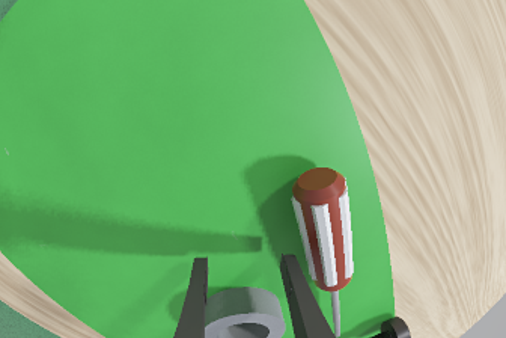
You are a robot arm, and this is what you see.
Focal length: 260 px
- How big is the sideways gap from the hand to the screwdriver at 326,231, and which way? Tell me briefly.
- From here, 0.030 meters right.
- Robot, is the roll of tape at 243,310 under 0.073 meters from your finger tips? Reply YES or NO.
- YES
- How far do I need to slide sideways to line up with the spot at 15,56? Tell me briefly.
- 0.099 meters left.
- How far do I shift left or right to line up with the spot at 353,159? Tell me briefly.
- Close to 0.049 meters right.
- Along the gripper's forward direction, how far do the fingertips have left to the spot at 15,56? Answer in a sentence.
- The spot at 15,56 is 0.007 meters ahead.
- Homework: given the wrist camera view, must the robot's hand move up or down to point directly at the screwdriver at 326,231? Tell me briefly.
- Up, toward the screwdriver at 326,231.
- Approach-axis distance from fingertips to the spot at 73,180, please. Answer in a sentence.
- The spot at 73,180 is 0.007 meters ahead.
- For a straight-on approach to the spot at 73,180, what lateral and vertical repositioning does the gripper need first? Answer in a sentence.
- Slide 0.079 meters left and 0.040 meters up.
